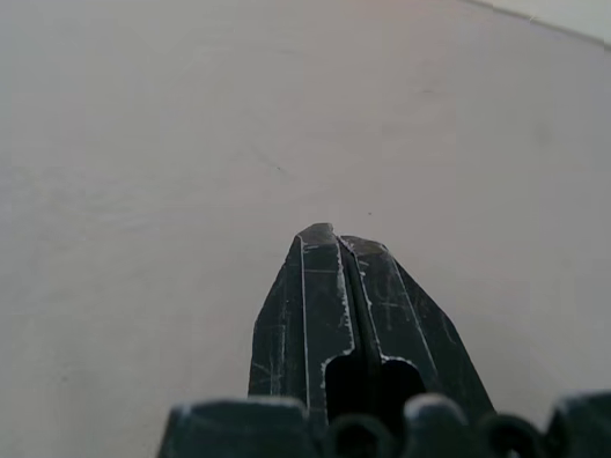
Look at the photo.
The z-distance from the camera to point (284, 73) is 16.9 cm.
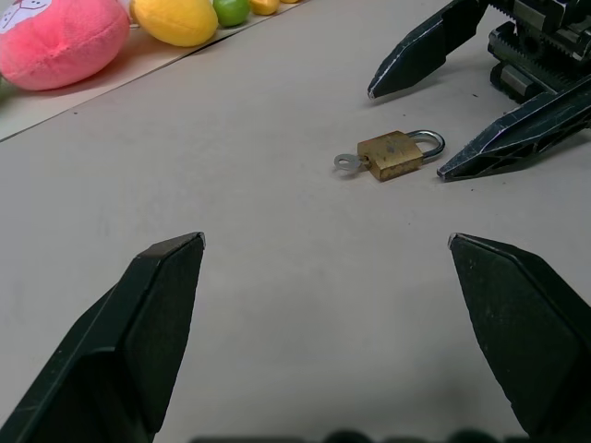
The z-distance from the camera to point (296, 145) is 19.4 cm.
